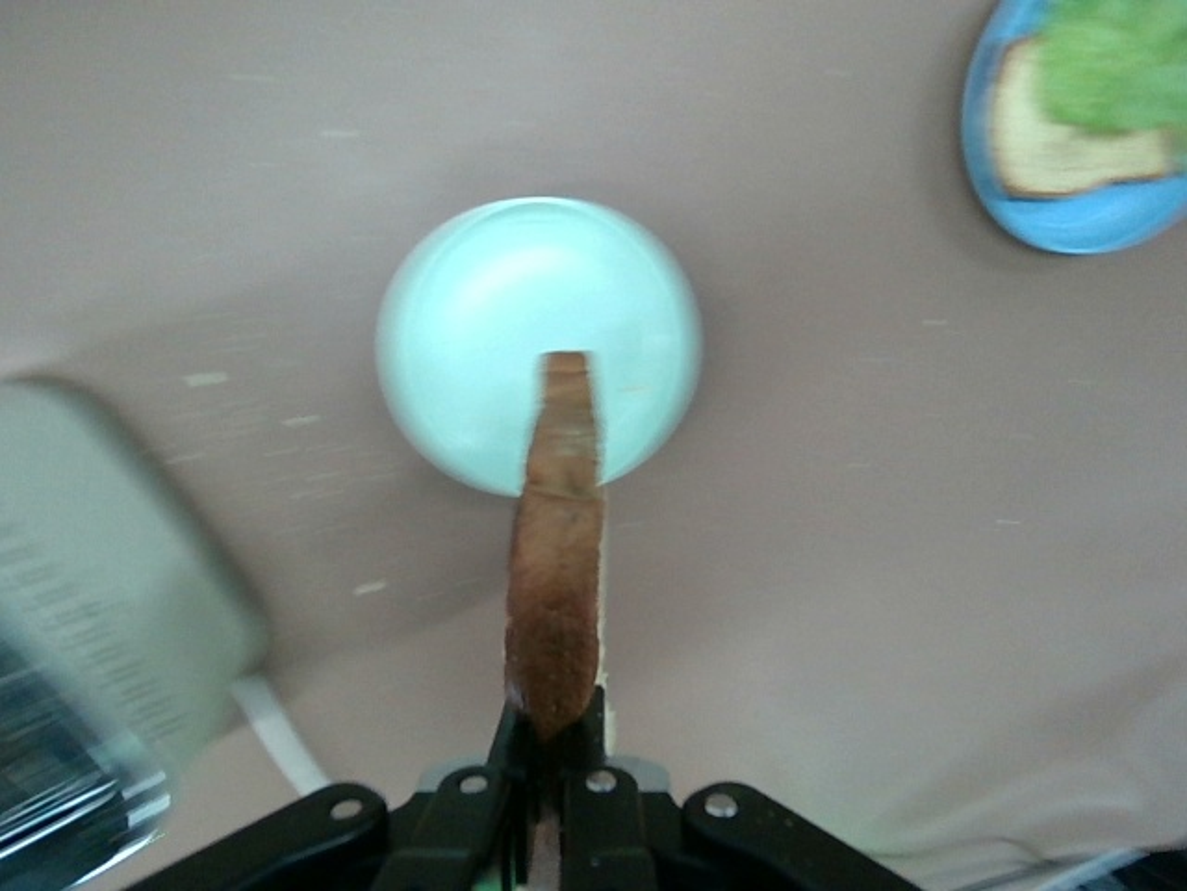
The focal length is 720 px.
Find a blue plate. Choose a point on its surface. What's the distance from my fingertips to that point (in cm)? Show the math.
Where the fingertips would meet: pixel (554, 724), depth ≈ 16.4 cm
Blue plate: pixel (522, 279), depth ≈ 48.3 cm
Ahead = object depth − fingertip depth = 48.3 − 16.4 = 31.9 cm
Right of the fingertips ≈ -4.2 cm
Down from the fingertips ≈ -17.9 cm
Distance = √(ahead² + right² + down²) = √(31.9² + (-4.2)² + (-17.9)²) = 36.8 cm
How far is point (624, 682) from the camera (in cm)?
60.2
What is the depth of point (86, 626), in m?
0.345
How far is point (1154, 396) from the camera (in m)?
0.568
